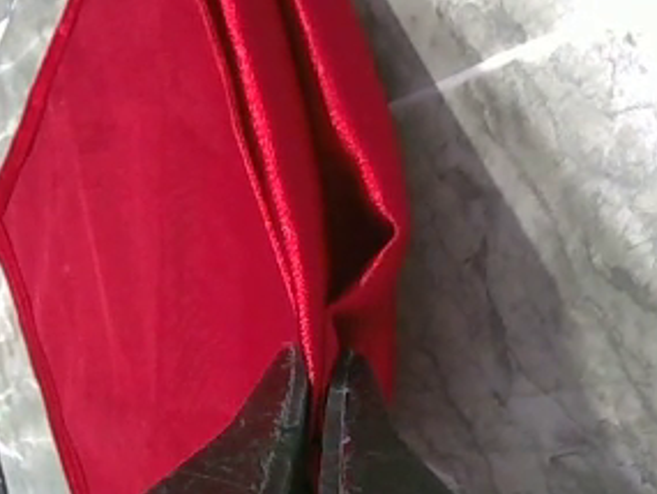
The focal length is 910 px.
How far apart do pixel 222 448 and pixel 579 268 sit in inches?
3.49

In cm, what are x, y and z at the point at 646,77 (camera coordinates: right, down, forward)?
(5.4, -2.9, 15.3)

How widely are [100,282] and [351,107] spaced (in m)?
0.163

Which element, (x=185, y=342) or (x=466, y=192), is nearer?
(x=466, y=192)

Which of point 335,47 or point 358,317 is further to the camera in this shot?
point 335,47

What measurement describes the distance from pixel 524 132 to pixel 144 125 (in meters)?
0.148

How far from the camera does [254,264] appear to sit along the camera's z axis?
9.45 inches

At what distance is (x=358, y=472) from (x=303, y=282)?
6.4 cm

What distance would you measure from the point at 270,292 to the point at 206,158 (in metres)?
0.048

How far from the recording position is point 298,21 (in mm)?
191

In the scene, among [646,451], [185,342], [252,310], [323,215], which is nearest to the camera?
[646,451]

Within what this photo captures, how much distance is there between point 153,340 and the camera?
0.288m

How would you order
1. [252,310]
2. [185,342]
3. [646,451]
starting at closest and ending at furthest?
[646,451] < [252,310] < [185,342]

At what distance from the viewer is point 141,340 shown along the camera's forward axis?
293mm

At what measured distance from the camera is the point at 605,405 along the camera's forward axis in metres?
0.162

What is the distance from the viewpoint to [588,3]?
162 mm

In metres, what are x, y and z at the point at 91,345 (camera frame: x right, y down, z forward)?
(-0.085, 0.035, 0.325)

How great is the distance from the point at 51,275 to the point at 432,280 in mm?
201

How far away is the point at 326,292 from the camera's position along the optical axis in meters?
0.156

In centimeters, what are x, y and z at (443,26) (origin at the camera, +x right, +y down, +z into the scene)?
(2.4, -4.6, 19.0)

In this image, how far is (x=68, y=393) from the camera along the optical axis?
1.123ft

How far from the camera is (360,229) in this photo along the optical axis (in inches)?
6.85

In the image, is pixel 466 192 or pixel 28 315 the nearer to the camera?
pixel 466 192
